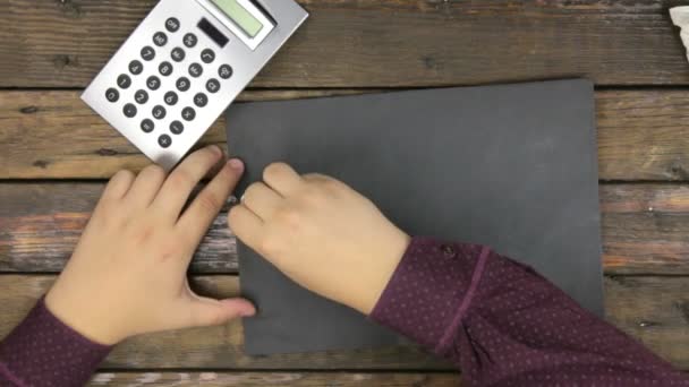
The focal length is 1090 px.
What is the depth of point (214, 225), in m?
0.89
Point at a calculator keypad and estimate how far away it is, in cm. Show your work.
Position in the image: (178, 85)
Endpoints: (139, 127), (198, 41)
Size in pixels = sqrt((198 - 139)^2 + (127 - 41)^2) = 104 px
Actual size: about 8.2 cm
Distance from the camera = focal length * actual size / size in pixels = 1090 * 8.2 / 104 = 85.9 cm
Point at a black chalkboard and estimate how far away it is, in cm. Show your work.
Position in the image: (432, 188)
Endpoints: (241, 246), (595, 157)
Size in pixels = sqrt((595 - 241)^2 + (246 - 157)^2) = 365 px
Actual size: about 29.1 cm
Distance from the camera = focal length * actual size / size in pixels = 1090 * 29.1 / 365 = 86.9 cm
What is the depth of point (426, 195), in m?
0.87
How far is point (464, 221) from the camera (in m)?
0.88
